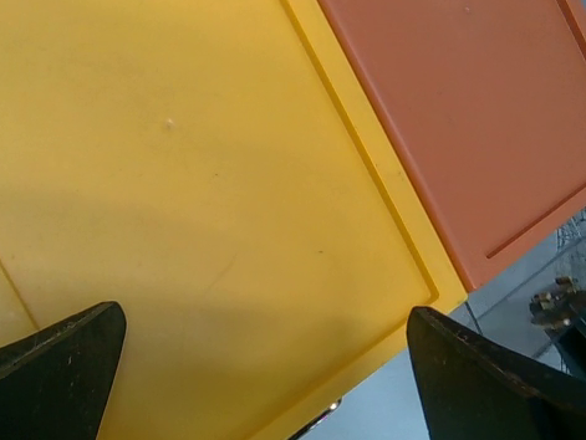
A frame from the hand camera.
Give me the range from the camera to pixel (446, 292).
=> 19.7 cm
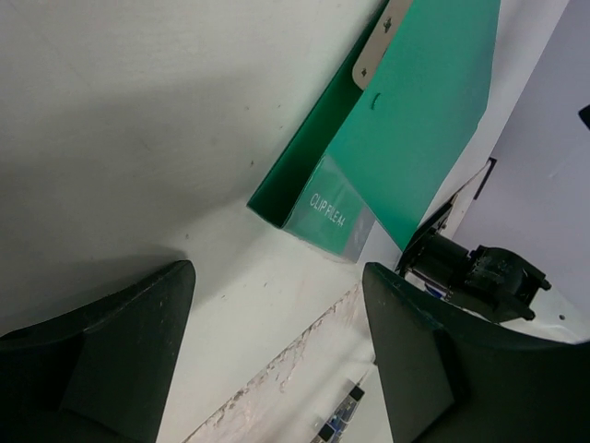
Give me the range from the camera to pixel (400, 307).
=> 10.0 cm
